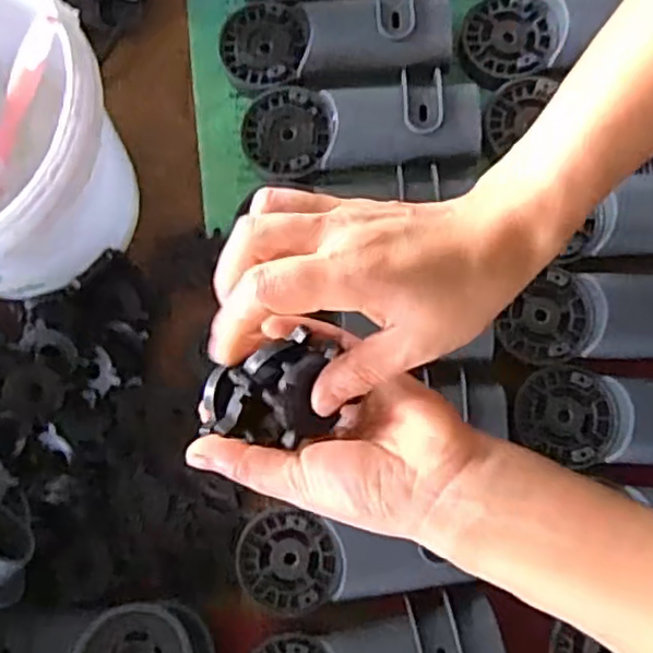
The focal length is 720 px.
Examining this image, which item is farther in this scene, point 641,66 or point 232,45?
point 232,45

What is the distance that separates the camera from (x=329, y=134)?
1.628 ft

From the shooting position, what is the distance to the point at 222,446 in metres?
0.324

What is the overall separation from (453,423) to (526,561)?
0.201ft

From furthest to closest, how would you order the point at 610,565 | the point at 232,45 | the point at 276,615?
the point at 232,45
the point at 276,615
the point at 610,565

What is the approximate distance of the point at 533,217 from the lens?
29.7 centimetres

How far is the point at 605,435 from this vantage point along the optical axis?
0.476 metres

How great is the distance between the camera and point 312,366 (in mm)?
324

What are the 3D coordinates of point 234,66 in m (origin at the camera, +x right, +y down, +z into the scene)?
(-0.066, -0.187, 0.511)

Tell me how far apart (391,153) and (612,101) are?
203 millimetres

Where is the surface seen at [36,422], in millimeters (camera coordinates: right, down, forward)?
(-189, 61, 470)

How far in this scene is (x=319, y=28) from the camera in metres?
0.495

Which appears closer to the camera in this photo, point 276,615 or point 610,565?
point 610,565

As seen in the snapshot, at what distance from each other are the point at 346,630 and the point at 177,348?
21.1 cm

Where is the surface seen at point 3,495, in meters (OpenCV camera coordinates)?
(-0.205, 0.106, 0.461)

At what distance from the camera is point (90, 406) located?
478 millimetres

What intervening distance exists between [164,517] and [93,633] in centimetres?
7.8

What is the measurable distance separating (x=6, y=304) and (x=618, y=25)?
39.2 centimetres

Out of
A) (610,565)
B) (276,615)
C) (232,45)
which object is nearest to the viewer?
(610,565)

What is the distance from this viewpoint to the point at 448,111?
47.8cm

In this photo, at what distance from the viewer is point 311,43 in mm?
496

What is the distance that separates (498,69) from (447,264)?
0.279m

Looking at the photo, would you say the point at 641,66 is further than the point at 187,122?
No
